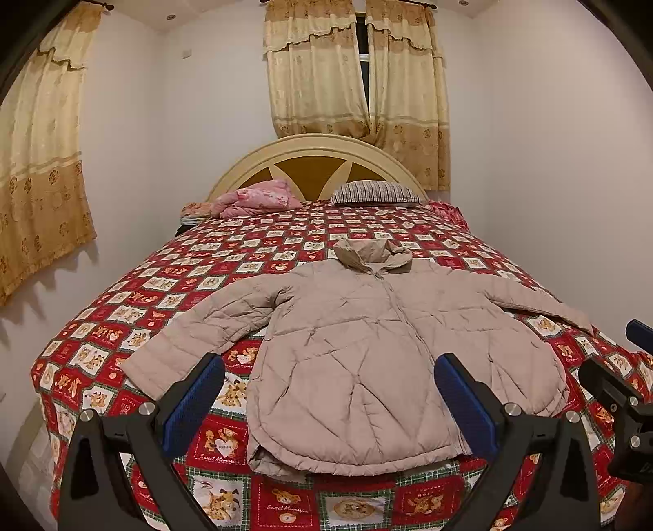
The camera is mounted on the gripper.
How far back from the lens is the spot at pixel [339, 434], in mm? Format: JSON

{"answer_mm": 237}

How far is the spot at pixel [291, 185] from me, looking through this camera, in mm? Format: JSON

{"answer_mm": 1852}

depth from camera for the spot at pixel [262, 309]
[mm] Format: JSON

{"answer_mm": 506}

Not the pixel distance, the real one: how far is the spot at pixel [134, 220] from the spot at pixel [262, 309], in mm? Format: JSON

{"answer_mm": 1800}

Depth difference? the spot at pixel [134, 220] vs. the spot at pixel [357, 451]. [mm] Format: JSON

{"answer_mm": 1307}

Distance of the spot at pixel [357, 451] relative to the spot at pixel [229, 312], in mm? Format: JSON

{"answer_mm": 375}

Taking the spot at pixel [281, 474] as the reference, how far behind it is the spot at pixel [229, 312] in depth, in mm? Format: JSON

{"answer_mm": 277}

